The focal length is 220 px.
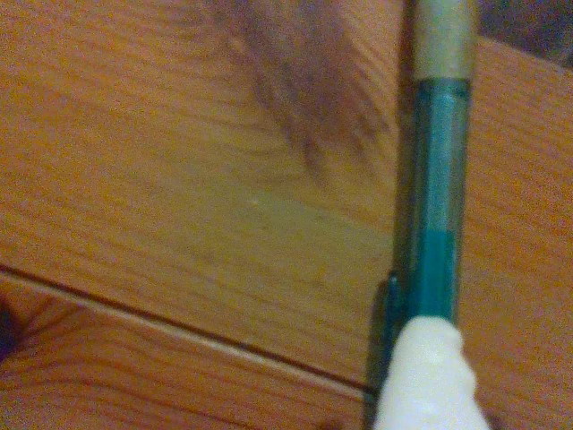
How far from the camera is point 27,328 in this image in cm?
7.0

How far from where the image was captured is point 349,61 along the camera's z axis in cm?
7.4

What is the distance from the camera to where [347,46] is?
0.074 m

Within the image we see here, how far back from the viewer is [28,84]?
71mm

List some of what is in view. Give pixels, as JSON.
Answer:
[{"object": "pen", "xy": [436, 216]}]

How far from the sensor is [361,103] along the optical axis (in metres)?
0.074
